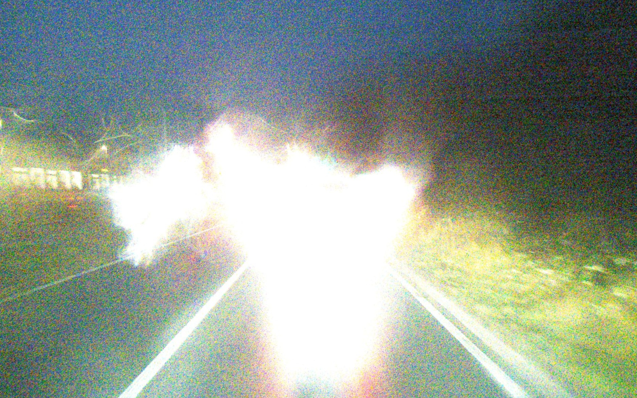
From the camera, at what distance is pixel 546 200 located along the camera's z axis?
16412mm

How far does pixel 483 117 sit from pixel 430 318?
53.9ft

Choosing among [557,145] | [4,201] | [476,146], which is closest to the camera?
[557,145]

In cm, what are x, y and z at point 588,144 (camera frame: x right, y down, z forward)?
(613, -118, 1443)

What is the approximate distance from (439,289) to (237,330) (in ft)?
11.9

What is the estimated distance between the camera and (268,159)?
1124 cm

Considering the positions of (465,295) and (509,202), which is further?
(509,202)

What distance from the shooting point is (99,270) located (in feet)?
43.1

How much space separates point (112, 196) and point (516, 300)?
4300cm

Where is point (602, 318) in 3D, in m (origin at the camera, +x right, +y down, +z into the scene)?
(2.88, 1.15, 6.46)

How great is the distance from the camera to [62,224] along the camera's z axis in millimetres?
22833

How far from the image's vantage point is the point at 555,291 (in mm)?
8314

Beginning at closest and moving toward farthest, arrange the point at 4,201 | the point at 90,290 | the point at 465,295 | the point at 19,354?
the point at 19,354
the point at 465,295
the point at 90,290
the point at 4,201

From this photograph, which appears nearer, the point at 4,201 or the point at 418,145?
the point at 4,201

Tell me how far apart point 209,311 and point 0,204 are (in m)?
25.8

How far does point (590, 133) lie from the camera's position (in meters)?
15.1

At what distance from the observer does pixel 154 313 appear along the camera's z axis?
7.85 meters

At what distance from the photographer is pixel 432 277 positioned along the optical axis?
10573mm

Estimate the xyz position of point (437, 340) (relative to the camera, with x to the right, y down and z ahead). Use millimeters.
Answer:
(1265, 1427, 6783)

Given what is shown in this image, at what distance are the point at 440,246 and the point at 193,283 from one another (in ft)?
21.3

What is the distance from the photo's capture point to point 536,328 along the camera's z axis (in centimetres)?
646

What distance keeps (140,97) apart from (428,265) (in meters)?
22.0

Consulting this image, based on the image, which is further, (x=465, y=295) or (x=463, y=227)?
(x=463, y=227)
